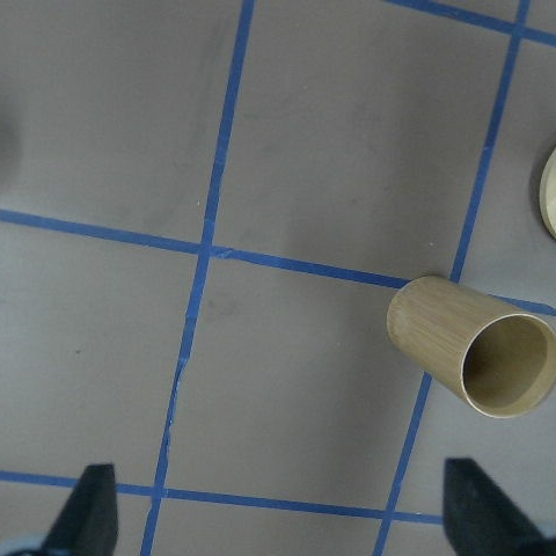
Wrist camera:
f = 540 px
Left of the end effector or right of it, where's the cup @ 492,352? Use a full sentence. Relative to the end effector, the cup @ 492,352 falls on the right.
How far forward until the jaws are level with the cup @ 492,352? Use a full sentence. Counting only the direction the gripper points, the cup @ 492,352 is ahead of the jaw tips by 0.286 m.
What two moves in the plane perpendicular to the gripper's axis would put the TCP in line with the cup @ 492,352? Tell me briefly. Go 0.200 m to the right and 0.036 m down.
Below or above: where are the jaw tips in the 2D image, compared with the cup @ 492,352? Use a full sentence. In the 2D image, the jaw tips are below the cup @ 492,352.
